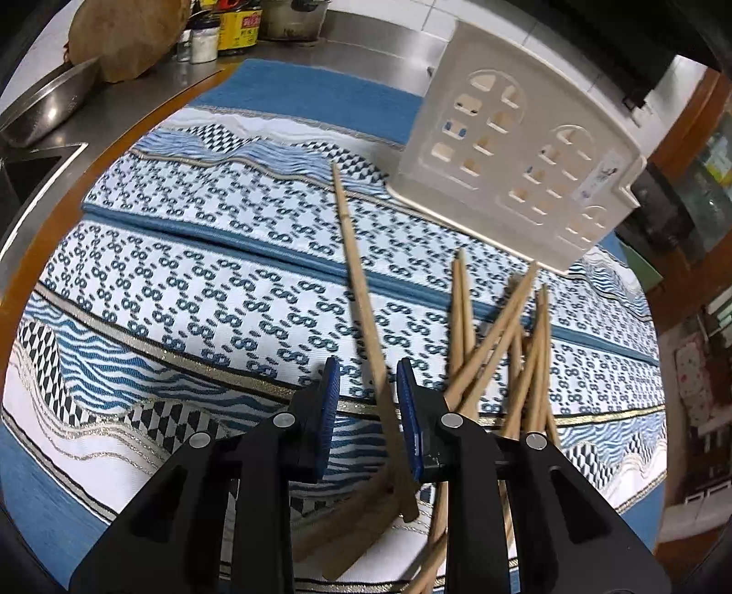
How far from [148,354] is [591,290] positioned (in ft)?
1.200

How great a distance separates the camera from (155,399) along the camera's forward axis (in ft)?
0.322

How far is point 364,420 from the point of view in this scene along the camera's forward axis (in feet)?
0.407

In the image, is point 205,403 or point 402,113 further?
point 402,113

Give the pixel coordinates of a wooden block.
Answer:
(128, 36)

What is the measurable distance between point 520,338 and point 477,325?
0.112ft

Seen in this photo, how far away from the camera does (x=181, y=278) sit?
130mm

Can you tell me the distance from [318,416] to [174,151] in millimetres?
237

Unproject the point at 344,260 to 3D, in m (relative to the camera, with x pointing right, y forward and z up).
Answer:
(-0.015, 0.163, 0.020)

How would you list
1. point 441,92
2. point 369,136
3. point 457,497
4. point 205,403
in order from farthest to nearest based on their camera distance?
point 369,136 → point 441,92 → point 205,403 → point 457,497

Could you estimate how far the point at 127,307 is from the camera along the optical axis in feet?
0.368

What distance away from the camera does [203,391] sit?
0.358 feet

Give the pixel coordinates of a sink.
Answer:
[27, 173]

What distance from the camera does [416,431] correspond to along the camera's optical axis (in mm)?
76

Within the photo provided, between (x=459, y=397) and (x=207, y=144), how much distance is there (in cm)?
26.5

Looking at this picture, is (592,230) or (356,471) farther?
(592,230)

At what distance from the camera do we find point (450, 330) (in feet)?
0.523

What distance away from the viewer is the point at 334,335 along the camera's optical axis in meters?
0.141

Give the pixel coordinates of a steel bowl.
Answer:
(46, 105)

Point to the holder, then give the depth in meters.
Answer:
(517, 165), 0.154 meters

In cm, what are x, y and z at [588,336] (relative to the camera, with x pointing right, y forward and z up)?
(19.7, 19.5, -3.7)
